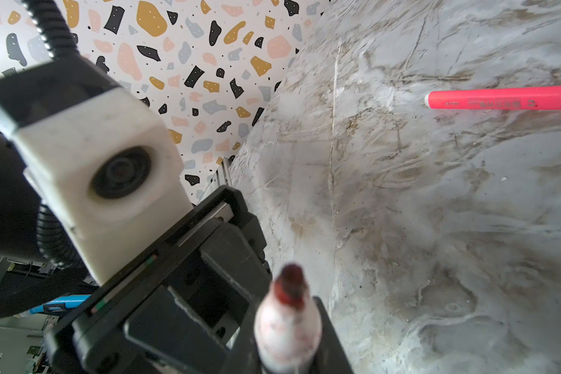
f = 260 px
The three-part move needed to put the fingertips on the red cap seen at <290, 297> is 0.1 inches to the right, 1.3 inches up and 0.8 inches back.
